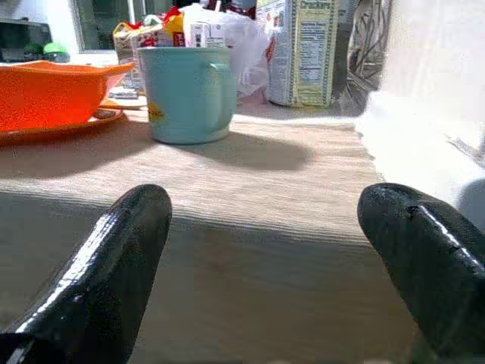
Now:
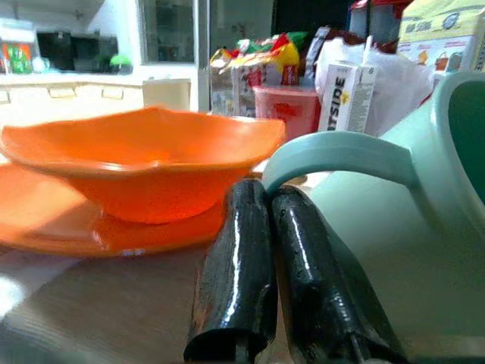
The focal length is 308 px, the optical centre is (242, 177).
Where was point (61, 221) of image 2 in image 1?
out of view
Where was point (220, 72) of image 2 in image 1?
[122, 41]
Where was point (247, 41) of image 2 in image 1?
[151, 16]
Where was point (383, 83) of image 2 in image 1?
[232, 37]
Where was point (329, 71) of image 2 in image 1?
[191, 30]
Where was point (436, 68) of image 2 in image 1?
[274, 25]
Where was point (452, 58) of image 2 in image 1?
[279, 15]
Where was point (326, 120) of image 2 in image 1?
hidden
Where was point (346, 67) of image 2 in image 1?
[200, 25]
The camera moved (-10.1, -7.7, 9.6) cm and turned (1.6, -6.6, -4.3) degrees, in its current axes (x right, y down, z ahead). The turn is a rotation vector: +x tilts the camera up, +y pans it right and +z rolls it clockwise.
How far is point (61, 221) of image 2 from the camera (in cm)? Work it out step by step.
Same point in image 1: out of view, so can't triangulate
Depth ≈ 20.0 cm
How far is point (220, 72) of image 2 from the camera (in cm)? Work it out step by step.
Same point in image 1: (122, 41)
Lens distortion: small
Without the rotation = (122, 41) rotated by (-1.6, 6.6, 4.3) degrees = (172, 49)
Parallax in x = 172 − 220 = -48 px
Pixels from centre = 172 − 242 = -70 px
Depth = (focal length × move right − pixels from centre × move ahead) / parallax = (308 × (-10.1) − (-70) × 9.6) / (-48) = (-3110.8 − (-672)) / (-48) = -2438.8 / (-48) = 50.8 cm
